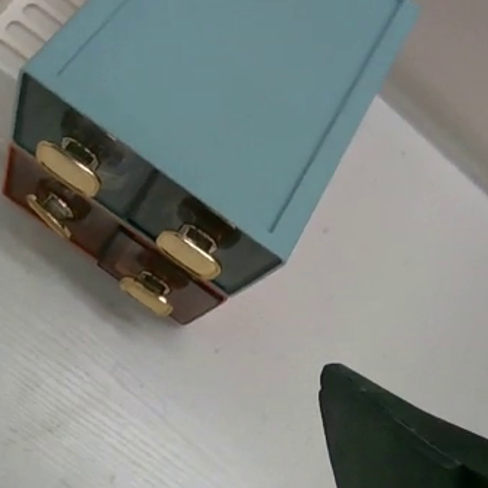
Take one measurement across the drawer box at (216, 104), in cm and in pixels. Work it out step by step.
Physical size: about 16.0 cm
Edges: (88, 0), (323, 192)
Size in the image = sqrt((323 - 88)^2 + (192 - 0)^2) = 303 px
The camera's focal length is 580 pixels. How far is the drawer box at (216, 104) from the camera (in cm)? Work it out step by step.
Depth = focal length * physical size / size in the image = 580 * 16.0 / 303 = 30.6 cm
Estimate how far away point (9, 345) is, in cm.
38.4
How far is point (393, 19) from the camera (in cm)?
37.3
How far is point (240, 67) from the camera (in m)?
0.325
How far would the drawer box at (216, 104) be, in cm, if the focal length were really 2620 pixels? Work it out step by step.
Depth = focal length * physical size / size in the image = 2620 * 16.0 / 303 = 138.3 cm
